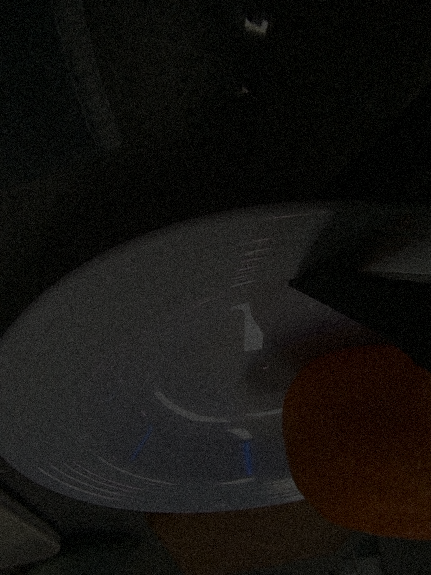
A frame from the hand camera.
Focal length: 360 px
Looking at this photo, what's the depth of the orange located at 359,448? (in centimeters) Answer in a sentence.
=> Along the camera's viewing axis, the orange located at 359,448 is 11.0 centimeters out.
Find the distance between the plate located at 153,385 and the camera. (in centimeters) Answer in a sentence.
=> The photo places the plate located at 153,385 at a depth of 15.3 centimeters.
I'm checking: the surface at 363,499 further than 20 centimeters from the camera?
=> No.
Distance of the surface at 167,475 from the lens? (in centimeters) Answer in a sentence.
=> In camera coordinates, the surface at 167,475 has a depth of 18.4 centimeters.
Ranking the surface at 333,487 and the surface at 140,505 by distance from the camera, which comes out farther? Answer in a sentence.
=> Comparing how far the surface at 333,487 and the surface at 140,505 are from the camera, the farther is the surface at 140,505.
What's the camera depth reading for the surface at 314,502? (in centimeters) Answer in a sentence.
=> The surface at 314,502 appears at a camera distance of 12.2 centimeters.
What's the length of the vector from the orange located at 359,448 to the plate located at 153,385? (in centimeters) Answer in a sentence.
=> A string stretched from the orange located at 359,448 to the plate located at 153,385 would measure 8.4 centimeters.
